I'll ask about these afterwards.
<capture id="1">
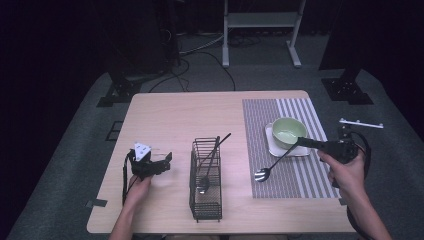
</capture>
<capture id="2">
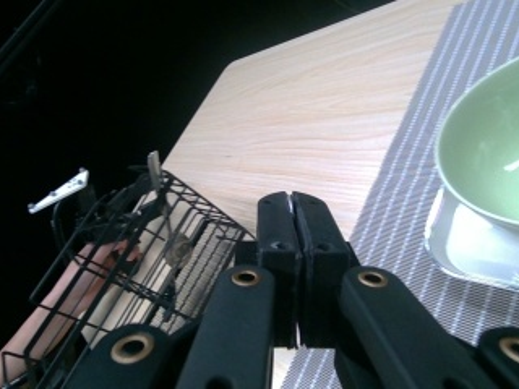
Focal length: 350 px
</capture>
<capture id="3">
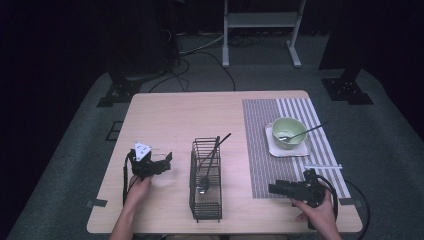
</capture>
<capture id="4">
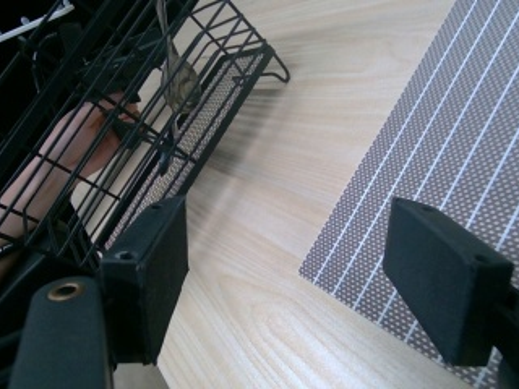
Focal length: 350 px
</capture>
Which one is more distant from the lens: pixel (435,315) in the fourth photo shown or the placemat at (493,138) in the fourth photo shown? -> The placemat at (493,138) in the fourth photo shown
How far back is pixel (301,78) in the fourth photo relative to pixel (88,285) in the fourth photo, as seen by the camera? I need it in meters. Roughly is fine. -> 0.20 metres
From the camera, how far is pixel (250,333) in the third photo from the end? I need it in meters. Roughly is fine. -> 0.06 metres
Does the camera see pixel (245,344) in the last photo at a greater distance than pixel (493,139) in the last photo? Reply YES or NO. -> YES
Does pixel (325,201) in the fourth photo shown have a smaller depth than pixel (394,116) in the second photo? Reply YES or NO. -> YES
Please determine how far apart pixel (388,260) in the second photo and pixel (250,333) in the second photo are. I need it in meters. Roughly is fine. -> 0.24 metres
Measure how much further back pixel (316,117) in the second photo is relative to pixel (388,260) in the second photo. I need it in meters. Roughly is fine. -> 0.17 metres
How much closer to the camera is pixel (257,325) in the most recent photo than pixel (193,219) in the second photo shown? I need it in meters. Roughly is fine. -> 0.33 metres
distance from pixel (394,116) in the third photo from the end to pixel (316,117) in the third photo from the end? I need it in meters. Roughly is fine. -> 0.11 metres
